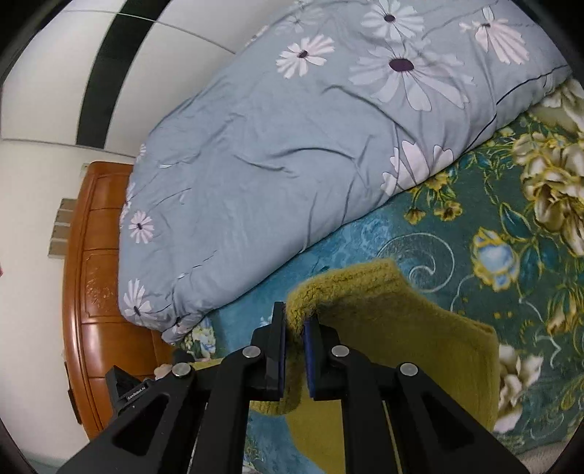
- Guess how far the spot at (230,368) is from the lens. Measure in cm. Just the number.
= 6.7
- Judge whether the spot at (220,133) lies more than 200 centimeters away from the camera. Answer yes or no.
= no
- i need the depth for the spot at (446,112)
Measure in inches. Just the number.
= 8.9
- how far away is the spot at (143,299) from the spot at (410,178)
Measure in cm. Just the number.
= 98.8
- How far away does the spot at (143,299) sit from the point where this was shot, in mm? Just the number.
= 778
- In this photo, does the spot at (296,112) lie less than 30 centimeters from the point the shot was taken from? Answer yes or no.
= no
